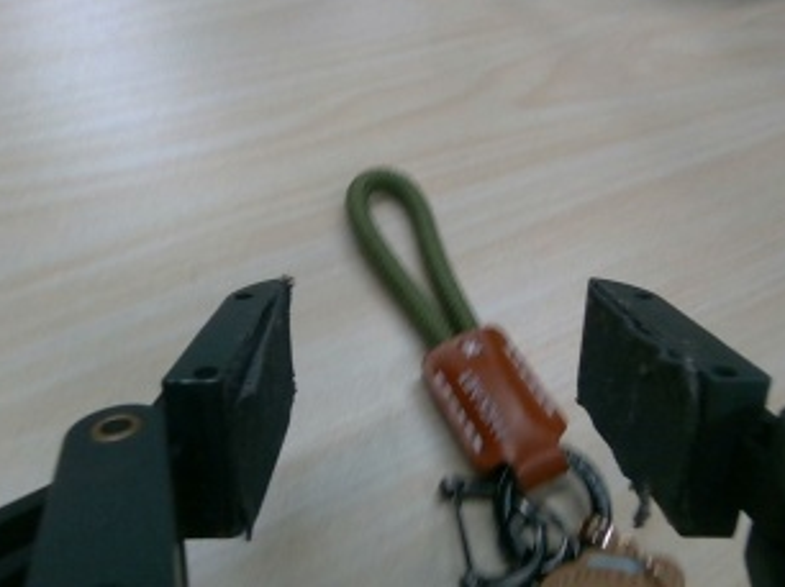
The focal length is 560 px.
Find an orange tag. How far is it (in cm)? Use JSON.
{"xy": [493, 403], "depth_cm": 12.7}
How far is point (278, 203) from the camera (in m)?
0.172
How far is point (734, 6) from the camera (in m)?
0.306
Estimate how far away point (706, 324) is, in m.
0.168
